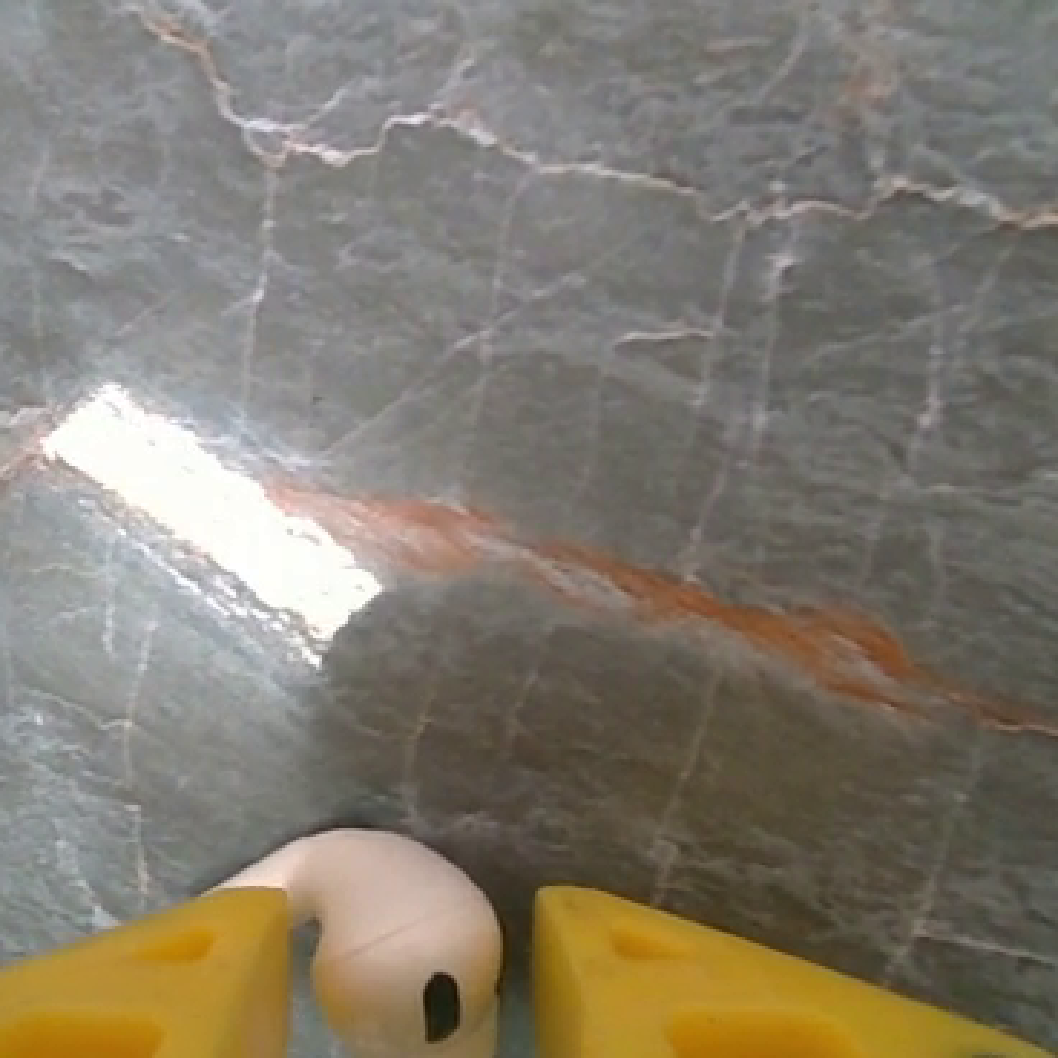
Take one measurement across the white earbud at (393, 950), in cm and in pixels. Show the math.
True span ~ 1.5 cm
Edges: (322, 1011), (474, 882)
Span in the image = sqrt((474 - 322)**2 + (1011 - 882)**2) = 199 px
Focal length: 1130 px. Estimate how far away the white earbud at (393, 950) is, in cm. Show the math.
Distance from the camera = focal length * true span / span in the image = 1130 * 1.5 / 199 = 8.5 cm
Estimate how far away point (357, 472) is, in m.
0.090
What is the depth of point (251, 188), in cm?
8.8
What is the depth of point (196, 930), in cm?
8.1
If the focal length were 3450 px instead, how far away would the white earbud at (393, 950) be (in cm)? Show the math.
Distance from the camera = focal length * true span / span in the image = 3450 * 1.5 / 199 = 26.0 cm
